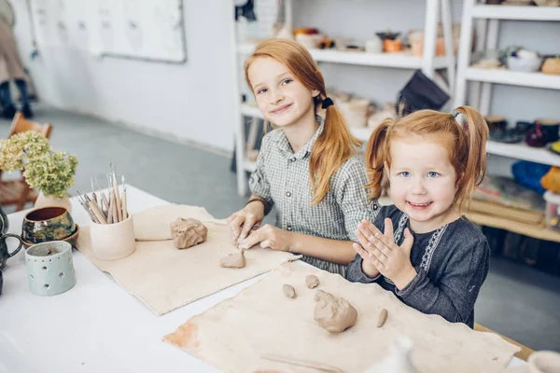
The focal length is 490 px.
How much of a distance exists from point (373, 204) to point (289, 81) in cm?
42

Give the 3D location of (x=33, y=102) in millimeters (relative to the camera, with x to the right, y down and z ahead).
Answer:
(-3375, -1155, 6730)

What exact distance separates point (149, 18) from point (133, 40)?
0.40 m

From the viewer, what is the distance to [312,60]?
54.9 inches

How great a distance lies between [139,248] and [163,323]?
0.33 metres

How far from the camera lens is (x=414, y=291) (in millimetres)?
1001

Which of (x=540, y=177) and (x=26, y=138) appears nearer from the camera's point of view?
(x=26, y=138)

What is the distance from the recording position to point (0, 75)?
5359 mm

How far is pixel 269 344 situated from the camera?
879 mm

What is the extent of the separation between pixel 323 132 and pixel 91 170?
3039mm

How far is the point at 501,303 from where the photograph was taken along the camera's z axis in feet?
7.10

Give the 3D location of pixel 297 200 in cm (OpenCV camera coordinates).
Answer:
(5, 4, 150)

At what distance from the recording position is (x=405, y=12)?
277 cm

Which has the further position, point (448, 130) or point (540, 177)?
point (540, 177)

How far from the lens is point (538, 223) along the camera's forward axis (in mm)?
2281

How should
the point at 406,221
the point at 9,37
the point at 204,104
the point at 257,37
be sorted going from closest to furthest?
the point at 406,221, the point at 257,37, the point at 204,104, the point at 9,37

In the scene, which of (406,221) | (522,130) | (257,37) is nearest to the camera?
(406,221)

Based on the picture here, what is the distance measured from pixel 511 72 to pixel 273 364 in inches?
74.4

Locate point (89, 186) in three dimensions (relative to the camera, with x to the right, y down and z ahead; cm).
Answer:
(-138, 0, 355)

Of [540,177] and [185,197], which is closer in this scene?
[540,177]

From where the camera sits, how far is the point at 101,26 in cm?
506

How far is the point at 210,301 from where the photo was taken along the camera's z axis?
3.40ft

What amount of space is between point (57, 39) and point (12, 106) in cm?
97
